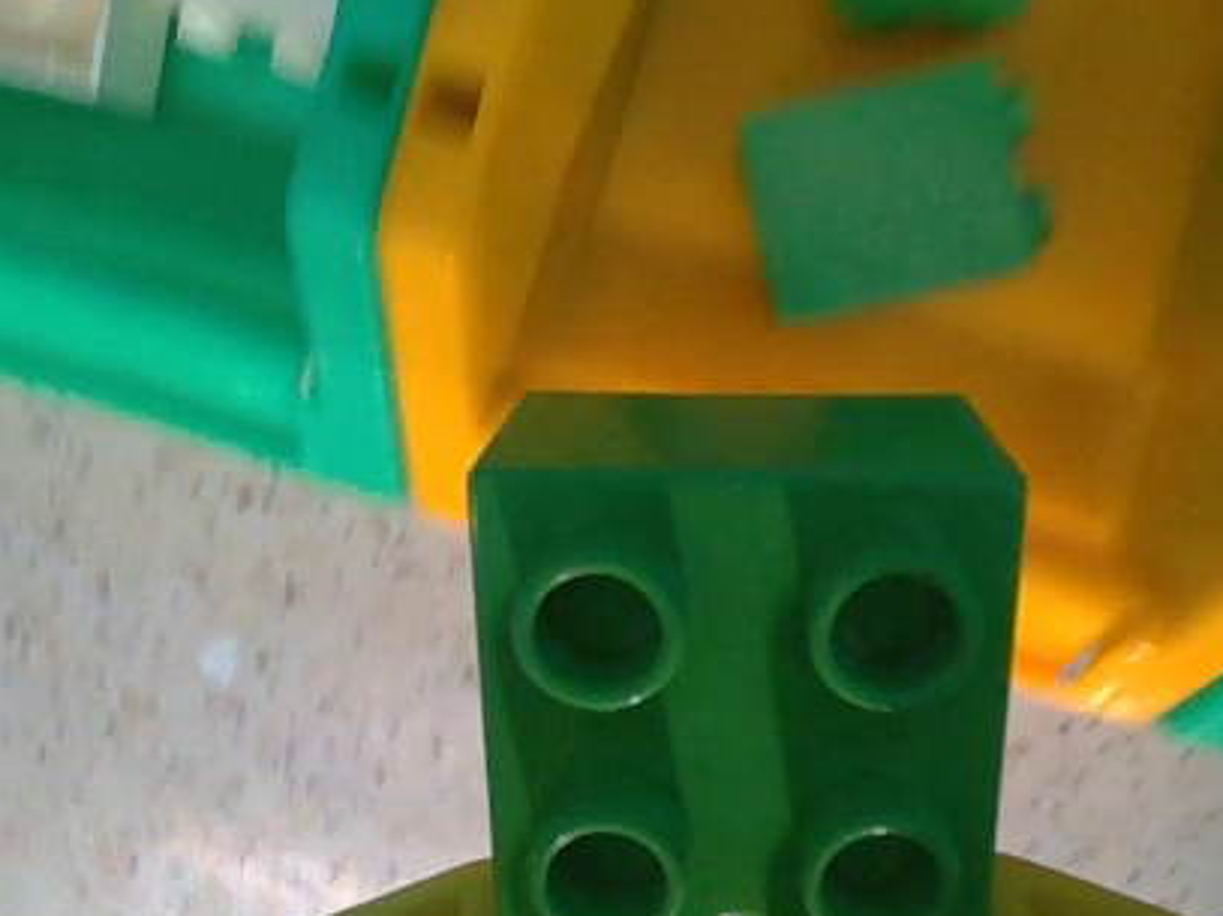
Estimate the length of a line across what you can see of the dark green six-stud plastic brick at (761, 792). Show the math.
True size ≈ 3.1 cm
Edge pixels: (491, 792), (999, 792)
Size in pixels = 999 - 491 = 508 px
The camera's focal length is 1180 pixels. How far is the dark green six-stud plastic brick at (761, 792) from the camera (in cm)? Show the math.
Depth = focal length · true size / size in pixels = 1180 · 3.1 / 508 = 7.2 cm
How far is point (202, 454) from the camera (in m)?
0.213
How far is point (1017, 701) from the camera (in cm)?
21.6
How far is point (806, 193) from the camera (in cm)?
17.0
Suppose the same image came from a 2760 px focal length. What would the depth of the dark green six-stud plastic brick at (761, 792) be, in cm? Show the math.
Depth = focal length · true size / size in pixels = 2760 · 3.1 / 508 = 16.8 cm
